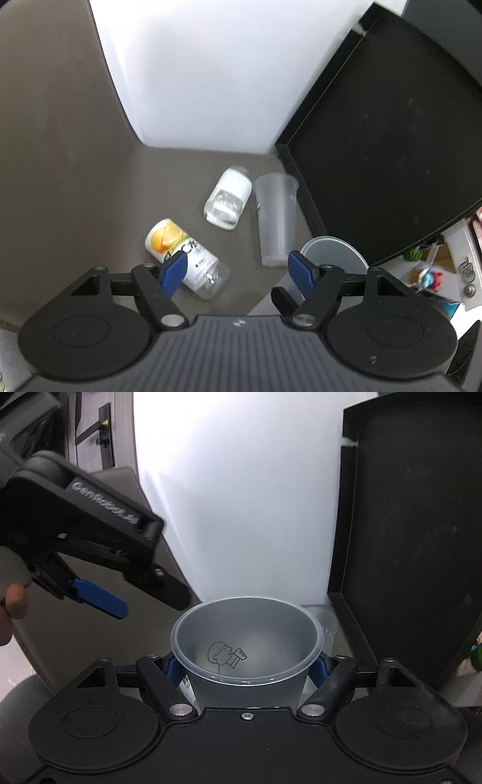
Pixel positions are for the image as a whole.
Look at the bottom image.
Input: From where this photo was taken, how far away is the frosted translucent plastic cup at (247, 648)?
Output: ~162 millimetres
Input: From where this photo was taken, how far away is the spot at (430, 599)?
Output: ~205 millimetres
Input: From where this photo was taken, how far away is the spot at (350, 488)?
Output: ~388 millimetres
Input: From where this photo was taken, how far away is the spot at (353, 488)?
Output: ~386 millimetres
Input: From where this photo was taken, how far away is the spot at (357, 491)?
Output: ~374 millimetres
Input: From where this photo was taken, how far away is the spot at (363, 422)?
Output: ~281 millimetres
